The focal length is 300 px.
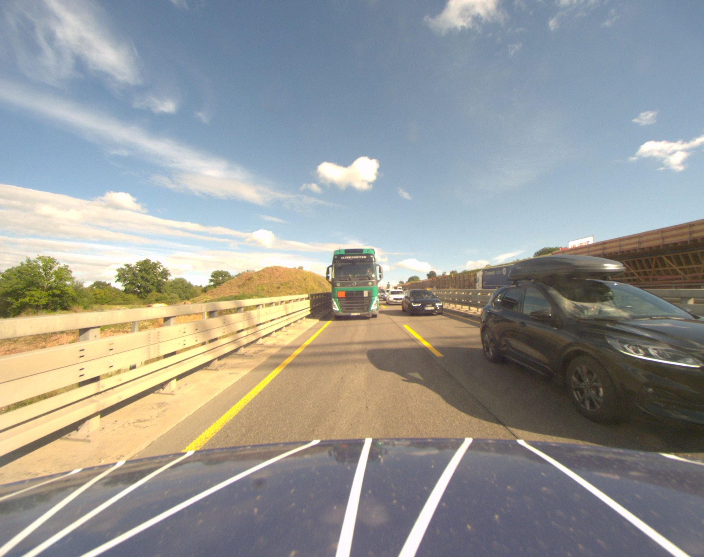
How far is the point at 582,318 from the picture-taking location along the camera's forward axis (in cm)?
483

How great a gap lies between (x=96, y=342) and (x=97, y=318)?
59062 millimetres

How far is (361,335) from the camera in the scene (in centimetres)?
1047

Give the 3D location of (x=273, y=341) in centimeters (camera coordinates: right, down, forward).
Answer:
(-248, 205, 971)

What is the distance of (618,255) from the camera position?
2488cm

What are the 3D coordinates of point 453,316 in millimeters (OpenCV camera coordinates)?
(5762, 2098, 16181)

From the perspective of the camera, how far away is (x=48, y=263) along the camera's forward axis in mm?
81453

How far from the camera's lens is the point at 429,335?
10089mm

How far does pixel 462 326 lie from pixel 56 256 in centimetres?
11012

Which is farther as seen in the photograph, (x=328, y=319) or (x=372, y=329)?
(x=328, y=319)

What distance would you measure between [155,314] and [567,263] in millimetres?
61046

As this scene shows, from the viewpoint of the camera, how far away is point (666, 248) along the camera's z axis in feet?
67.6

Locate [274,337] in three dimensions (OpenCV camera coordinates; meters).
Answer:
(-2.53, 1.97, 10.00)

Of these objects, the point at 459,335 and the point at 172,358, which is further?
the point at 459,335

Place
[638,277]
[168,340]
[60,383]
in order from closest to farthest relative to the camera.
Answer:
[60,383] → [168,340] → [638,277]

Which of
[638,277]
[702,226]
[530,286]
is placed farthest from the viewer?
[638,277]

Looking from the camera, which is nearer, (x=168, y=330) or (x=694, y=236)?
(x=168, y=330)

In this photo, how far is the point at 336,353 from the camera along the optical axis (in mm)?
7988

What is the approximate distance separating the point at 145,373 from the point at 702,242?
97.9 feet

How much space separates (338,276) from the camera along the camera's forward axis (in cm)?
1658

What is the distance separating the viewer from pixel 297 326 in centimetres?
1349

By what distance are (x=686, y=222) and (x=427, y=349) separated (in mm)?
24656

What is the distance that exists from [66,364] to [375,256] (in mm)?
15983
